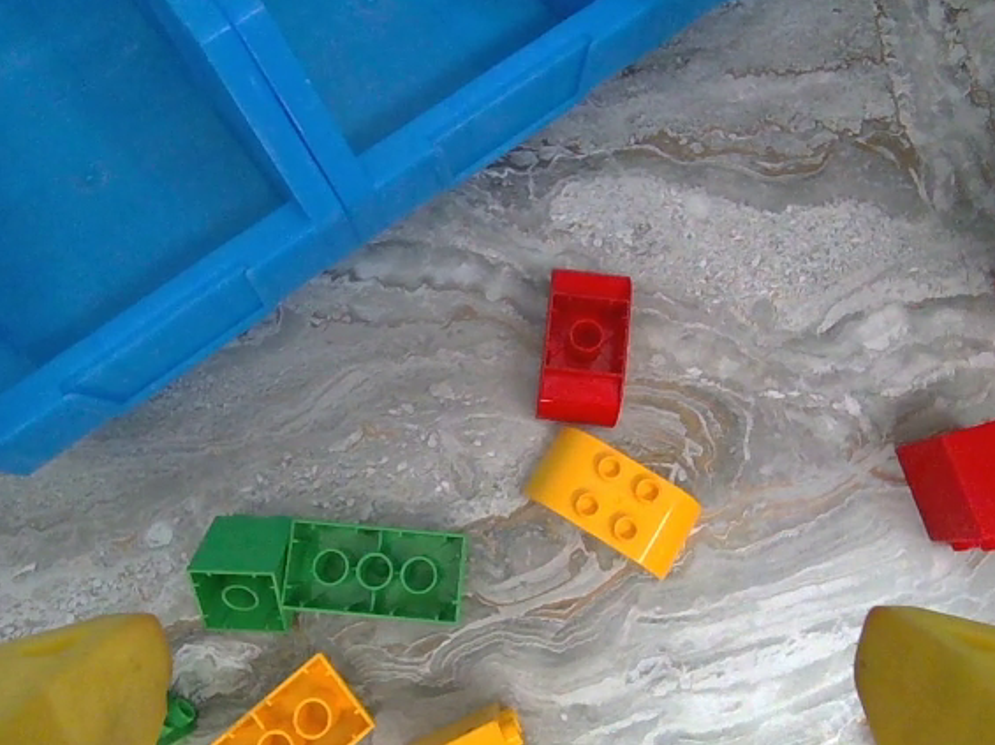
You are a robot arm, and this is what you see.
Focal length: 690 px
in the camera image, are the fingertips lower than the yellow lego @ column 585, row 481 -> Yes
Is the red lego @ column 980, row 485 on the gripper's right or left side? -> Right
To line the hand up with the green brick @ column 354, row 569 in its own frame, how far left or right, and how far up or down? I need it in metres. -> Left by 0.055 m, down by 0.097 m
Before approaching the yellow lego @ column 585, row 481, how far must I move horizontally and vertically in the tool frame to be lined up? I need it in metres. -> Right by 0.029 m, down by 0.069 m
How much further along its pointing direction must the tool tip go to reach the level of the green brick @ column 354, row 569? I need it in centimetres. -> 13.1 cm
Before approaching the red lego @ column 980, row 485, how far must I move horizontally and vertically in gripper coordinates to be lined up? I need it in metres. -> Right by 0.167 m, down by 0.062 m
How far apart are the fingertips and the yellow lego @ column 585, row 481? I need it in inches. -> 6.5 in
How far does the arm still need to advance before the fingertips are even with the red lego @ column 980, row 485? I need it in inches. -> 5.4 in
